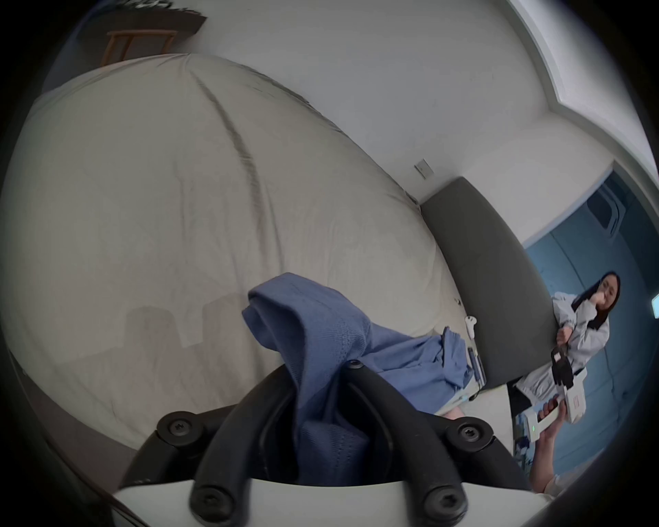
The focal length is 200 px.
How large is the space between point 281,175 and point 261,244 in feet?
0.611

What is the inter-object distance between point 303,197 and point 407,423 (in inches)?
14.42

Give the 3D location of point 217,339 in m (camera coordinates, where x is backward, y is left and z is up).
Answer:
(-0.151, 0.102, -0.068)

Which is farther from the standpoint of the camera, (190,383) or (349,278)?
(349,278)

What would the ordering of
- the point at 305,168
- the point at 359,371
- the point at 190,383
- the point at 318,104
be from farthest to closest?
the point at 318,104 > the point at 305,168 > the point at 190,383 > the point at 359,371

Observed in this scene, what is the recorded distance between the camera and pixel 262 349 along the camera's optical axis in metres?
0.175

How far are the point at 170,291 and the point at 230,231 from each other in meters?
0.102

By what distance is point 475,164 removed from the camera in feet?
4.019

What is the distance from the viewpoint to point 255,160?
0.313 m

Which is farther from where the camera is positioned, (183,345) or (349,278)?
(349,278)

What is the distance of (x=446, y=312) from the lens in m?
0.654

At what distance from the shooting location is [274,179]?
0.324 meters

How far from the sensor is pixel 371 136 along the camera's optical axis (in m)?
1.160

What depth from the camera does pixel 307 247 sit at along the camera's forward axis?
0.295 metres

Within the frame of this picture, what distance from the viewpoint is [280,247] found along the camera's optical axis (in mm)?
256

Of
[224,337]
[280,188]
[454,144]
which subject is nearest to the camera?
[224,337]

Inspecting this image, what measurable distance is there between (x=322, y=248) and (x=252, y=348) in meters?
0.197

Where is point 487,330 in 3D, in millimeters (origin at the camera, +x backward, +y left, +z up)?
(-781, -842, -353)

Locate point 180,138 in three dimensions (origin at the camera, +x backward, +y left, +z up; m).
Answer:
(-0.211, 0.243, 0.205)

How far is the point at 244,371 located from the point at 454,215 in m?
1.543

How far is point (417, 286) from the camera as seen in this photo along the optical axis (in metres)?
0.545

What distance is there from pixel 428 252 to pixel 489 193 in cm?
87.4
